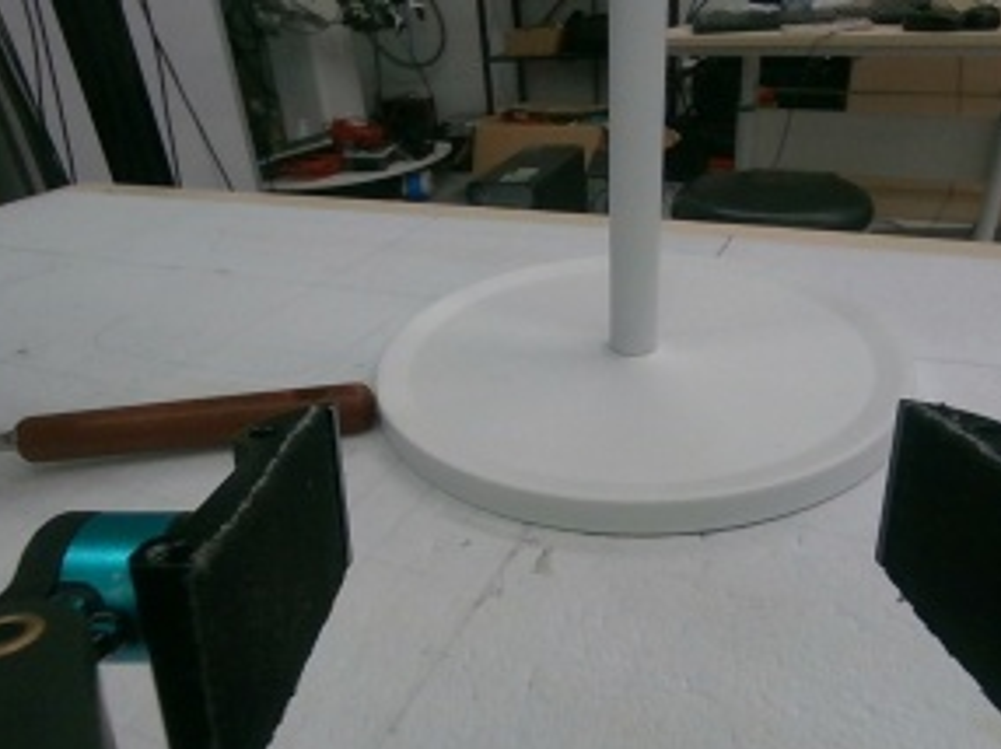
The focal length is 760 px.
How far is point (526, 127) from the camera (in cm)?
274.4
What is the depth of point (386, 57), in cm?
360.1
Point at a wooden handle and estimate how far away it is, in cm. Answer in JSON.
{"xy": [194, 425], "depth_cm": 27.3}
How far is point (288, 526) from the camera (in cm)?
8.7
